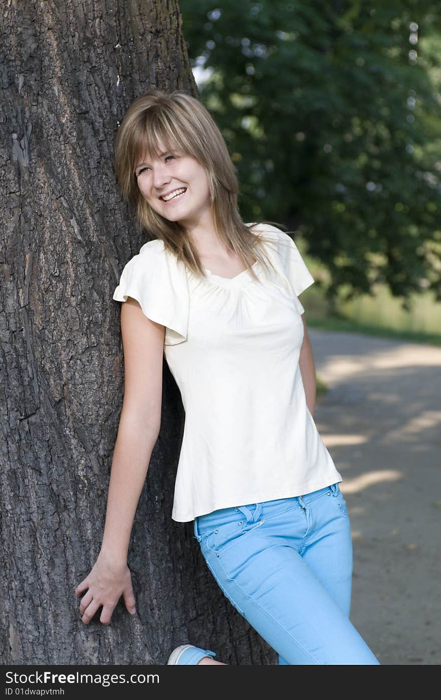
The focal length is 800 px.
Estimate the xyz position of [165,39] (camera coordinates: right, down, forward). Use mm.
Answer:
(-173, -978, 2516)

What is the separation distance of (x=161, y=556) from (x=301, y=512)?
498 mm

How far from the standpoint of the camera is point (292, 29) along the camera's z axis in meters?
7.12

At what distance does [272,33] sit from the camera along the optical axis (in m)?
7.12

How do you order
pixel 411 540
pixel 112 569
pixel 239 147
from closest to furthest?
pixel 112 569
pixel 411 540
pixel 239 147

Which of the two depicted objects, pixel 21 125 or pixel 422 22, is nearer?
pixel 21 125

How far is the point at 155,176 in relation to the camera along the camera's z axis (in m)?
2.27

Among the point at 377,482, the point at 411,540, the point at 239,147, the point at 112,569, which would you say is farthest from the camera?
the point at 239,147

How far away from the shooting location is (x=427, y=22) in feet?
27.4

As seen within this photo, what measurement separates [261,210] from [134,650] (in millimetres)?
6964

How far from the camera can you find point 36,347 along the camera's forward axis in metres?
2.24

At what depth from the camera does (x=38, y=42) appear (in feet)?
7.32

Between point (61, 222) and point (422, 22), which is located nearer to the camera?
point (61, 222)

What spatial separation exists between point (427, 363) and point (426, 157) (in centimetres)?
384

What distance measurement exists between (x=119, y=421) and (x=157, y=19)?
4.11 feet

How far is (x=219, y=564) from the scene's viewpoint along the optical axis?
208 cm

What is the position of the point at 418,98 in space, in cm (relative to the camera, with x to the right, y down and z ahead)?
(206, -261, 828)

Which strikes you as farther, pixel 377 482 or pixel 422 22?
pixel 422 22

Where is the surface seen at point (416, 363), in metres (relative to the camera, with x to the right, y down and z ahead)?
(3.08, 0.21, 12.50)

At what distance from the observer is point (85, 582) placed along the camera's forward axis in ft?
7.21

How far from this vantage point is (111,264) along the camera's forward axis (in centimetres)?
232
